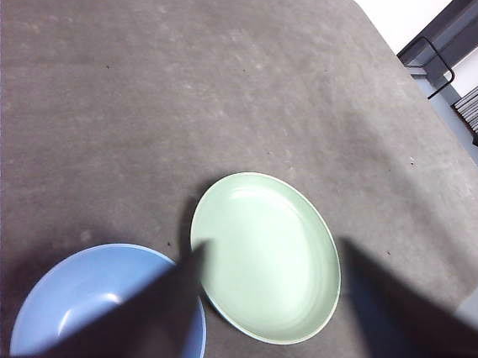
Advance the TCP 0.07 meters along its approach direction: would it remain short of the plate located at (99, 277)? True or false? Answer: true
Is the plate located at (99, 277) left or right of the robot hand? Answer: left
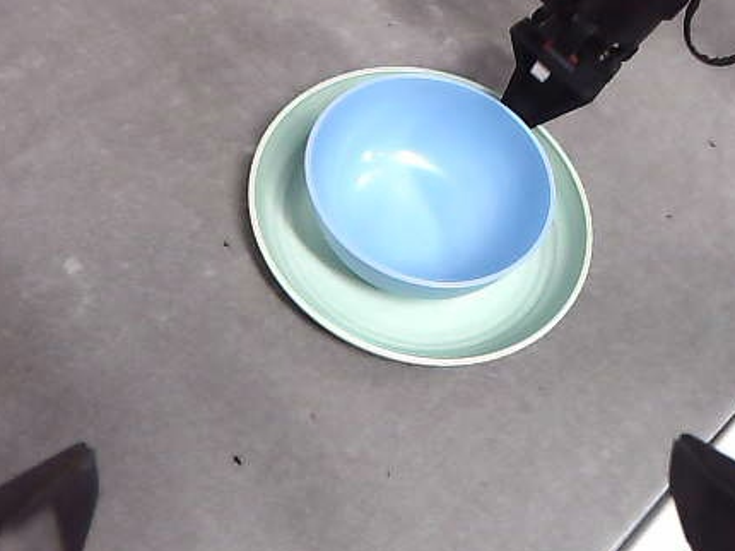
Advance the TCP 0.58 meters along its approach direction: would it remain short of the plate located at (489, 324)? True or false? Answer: false
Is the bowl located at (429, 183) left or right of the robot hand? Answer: right
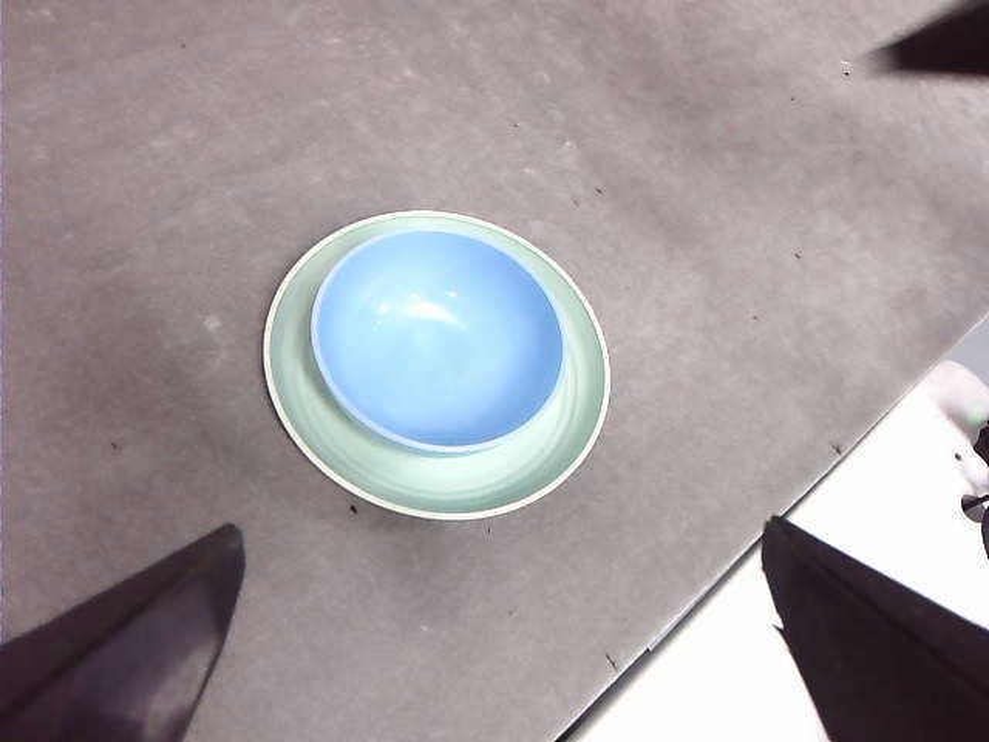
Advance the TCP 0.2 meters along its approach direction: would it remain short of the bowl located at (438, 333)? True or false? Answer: true
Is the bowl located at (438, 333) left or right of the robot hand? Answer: left
